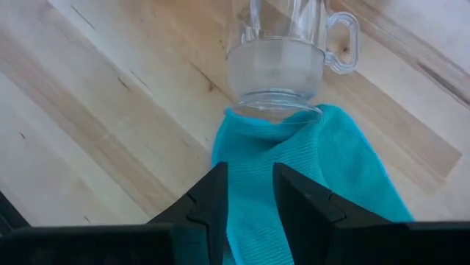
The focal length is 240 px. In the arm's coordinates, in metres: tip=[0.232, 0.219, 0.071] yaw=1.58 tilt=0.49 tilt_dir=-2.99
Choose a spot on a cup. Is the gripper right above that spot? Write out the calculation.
Cup: at (277, 54)
Spot straight below the gripper: (255, 168)
Error right in the image: about 0.013 m
Error up in the image: about 0.066 m
Image right, in the arm's axes = (cos(yaw), sin(yaw)) = (cos(1.58), sin(1.58)) = (-0.009, 1.000)
Image up, in the arm's axes = (-sin(yaw), cos(yaw)) = (-1.000, -0.009)
Move = error right * image right + error up * image up = 0.013 * (-0.009, 1.000) + 0.066 * (-1.000, -0.009) = (-0.066, 0.012) m
New position = tip + move = (0.232, 0.219) + (-0.066, 0.012) = (0.166, 0.231) m
Length of the move = sqrt((-0.066)^2 + 0.012^2) = 0.067 m
Lined up (within 0.02 m)? 0.067 >= 0.02, so no
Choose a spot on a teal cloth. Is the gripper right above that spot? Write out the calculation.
Teal cloth: at (325, 146)
Spot straight below the gripper: (255, 168)
Error right in the image: about 0.054 m
Error up in the image: about 0.016 m
Image right, in the arm's axes = (cos(yaw), sin(yaw)) = (cos(1.58), sin(1.58)) = (-0.009, 1.000)
Image up, in the arm's axes = (-sin(yaw), cos(yaw)) = (-1.000, -0.009)
Move = error right * image right + error up * image up = 0.054 * (-0.009, 1.000) + 0.016 * (-1.000, -0.009) = (-0.016, 0.054) m
New position = tip + move = (0.232, 0.219) + (-0.016, 0.054) = (0.216, 0.273) m
Length of the move = sqrt((-0.016)^2 + 0.054^2) = 0.056 m
Lined up (within 0.02 m)? 0.056 >= 0.02, so no
